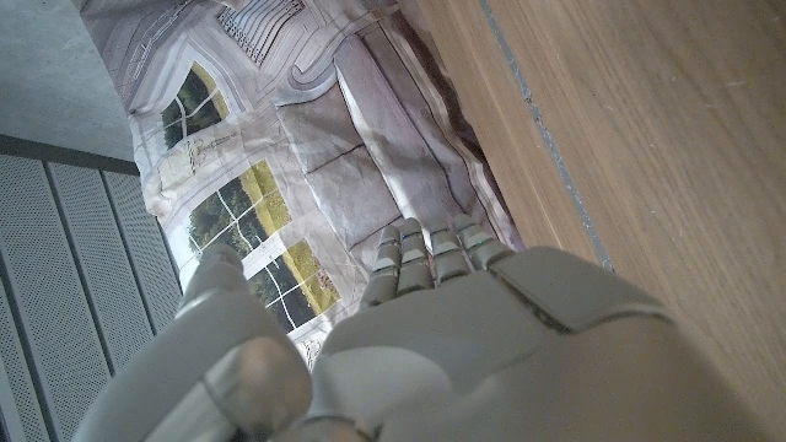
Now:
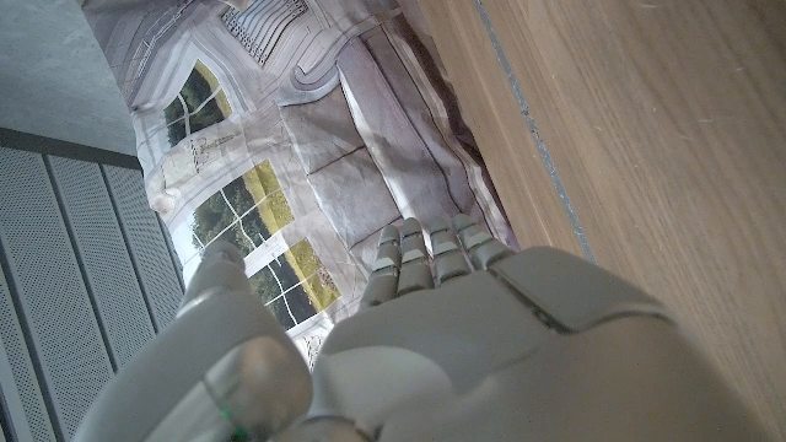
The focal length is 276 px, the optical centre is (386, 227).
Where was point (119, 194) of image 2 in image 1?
[119, 200]
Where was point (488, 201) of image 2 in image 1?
[490, 198]
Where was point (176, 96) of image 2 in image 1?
[173, 98]
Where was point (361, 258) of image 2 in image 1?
[361, 259]
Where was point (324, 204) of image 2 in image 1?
[323, 204]
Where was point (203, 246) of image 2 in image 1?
[199, 248]
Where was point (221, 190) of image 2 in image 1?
[218, 192]
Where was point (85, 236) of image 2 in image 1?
[84, 242]
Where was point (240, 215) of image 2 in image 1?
[236, 217]
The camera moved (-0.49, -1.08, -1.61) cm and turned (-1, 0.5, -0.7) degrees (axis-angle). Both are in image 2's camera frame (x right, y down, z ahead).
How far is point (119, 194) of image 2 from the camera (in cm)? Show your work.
In image 1: (119, 200)
Lens distortion: small
With the camera's turn undone = (119, 200) rotated by (1, -0.5, 0.7) degrees = (114, 192)
Disparity in x = 114 − 119 = -5 px, too small to triangulate
Estimated depth ≈ 132.9 cm
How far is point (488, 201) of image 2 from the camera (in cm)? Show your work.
In image 1: (490, 198)
Lens distortion: small
With the camera's turn undone = (490, 198) rotated by (1, -0.5, 0.7) degrees = (488, 194)
Disparity in y = 194 − 201 = -7 px, too small to triangulate
Estimated depth ≈ 62.4 cm
